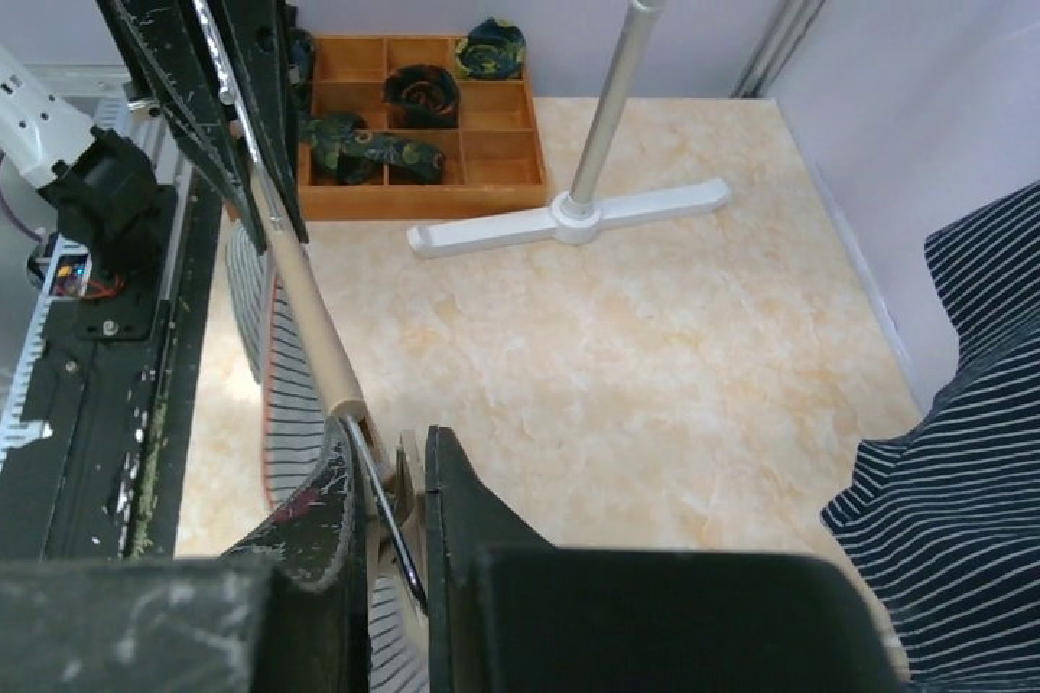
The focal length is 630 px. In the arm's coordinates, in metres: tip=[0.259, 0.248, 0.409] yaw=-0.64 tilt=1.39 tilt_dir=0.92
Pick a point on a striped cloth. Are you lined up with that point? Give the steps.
Striped cloth: at (930, 520)
Spot straight below the gripper: (381, 623)
Gap right in the image ≈ 0.268 m
Gap up in the image ≈ 0.022 m
Image right, in the arm's axes = (cos(yaw), sin(yaw)) = (cos(-0.64), sin(-0.64)) = (0.802, -0.597)
Image up, in the arm's axes = (-sin(yaw), cos(yaw)) = (0.597, 0.802)
Move = gap right × image right + gap up × image up = 0.268 × (0.802, -0.597) + 0.022 × (0.597, 0.802) = (0.228, -0.142) m
Target = tip + move = (0.259, 0.248) + (0.228, -0.142) = (0.487, 0.106) m
Length of the move = √(0.228² + (-0.142)²) = 0.269 m
Lined up (within 0.02 m)? 0.269 ≥ 0.02, so no
